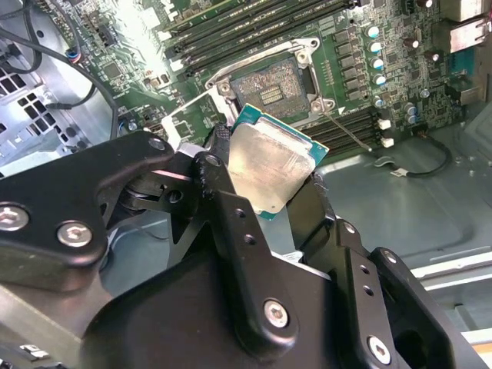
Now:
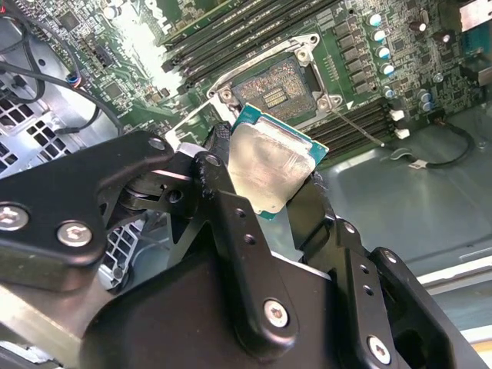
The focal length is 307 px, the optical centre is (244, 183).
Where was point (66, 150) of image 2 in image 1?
[56, 126]
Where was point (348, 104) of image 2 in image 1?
[340, 109]
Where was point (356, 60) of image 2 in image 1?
[351, 68]
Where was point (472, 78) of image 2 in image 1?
[455, 97]
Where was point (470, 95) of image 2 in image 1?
[452, 113]
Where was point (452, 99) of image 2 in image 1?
[435, 115]
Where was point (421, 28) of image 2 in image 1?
[414, 45]
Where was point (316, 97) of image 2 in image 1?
[310, 99]
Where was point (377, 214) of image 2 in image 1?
[357, 216]
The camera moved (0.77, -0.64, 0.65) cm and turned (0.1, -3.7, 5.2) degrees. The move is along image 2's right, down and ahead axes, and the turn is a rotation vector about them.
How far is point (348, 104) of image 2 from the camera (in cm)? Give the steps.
In image 1: (340, 109)
Lens distortion: small
Corrected for the turn = (340, 109) rotated by (-0.1, 3.7, -5.2) degrees = (355, 98)
Disparity in x = 355 − 348 = 7 px, too small to triangulate
Estimated depth ≈ 26.9 cm
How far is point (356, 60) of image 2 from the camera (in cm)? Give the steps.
In image 1: (351, 68)
Lens distortion: small
Corrected for the turn = (351, 68) rotated by (-0.1, 3.7, -5.2) degrees = (362, 56)
Disparity in x = 362 − 356 = 6 px, too small to triangulate
Estimated depth ≈ 24.4 cm
